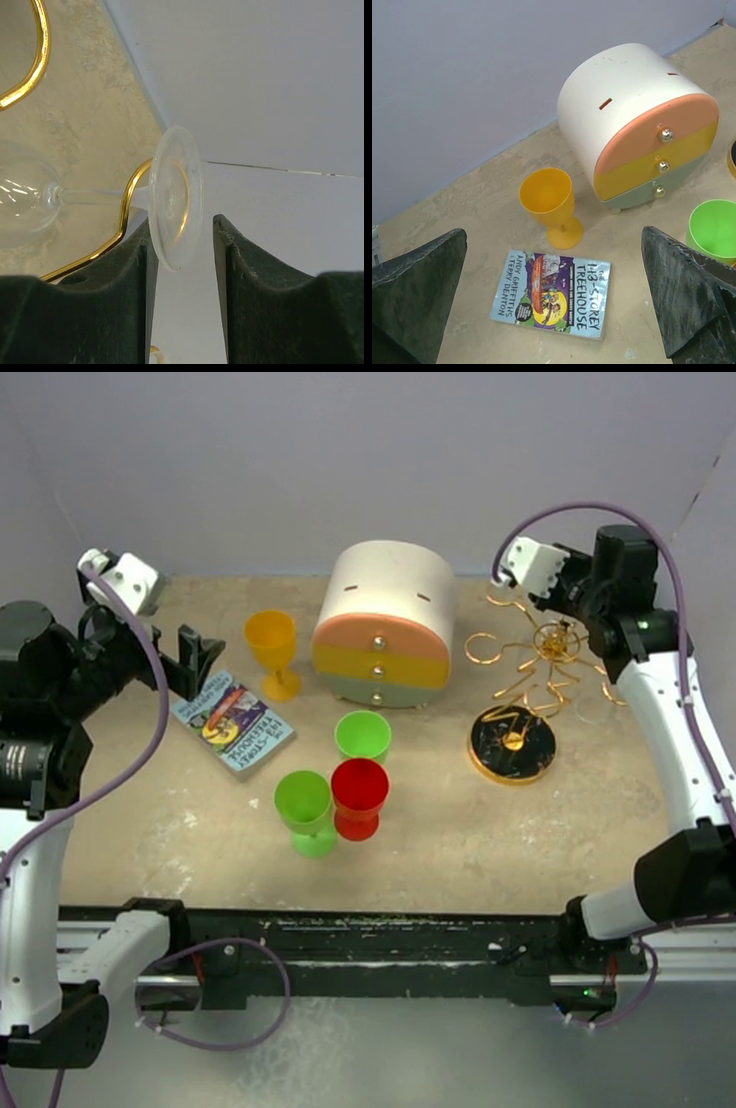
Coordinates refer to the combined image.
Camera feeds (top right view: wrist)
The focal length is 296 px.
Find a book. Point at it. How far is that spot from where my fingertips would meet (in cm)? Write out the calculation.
Where the fingertips would meet: pixel (552, 234), depth: about 14.8 cm
Book: pixel (551, 291), depth: about 52.0 cm
Ahead = object depth - fingertip depth = 52.0 - 14.8 = 37.2 cm
Right of the fingertips: about -2.3 cm
Down from the fingertips: about 16.4 cm
Total distance = sqrt(ahead^2 + right^2 + down^2) = sqrt(37.2^2 + (-2.3)^2 + 16.4^2) = 40.7 cm
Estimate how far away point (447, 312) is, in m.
0.123
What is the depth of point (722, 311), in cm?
7.3
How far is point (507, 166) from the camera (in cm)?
72.1
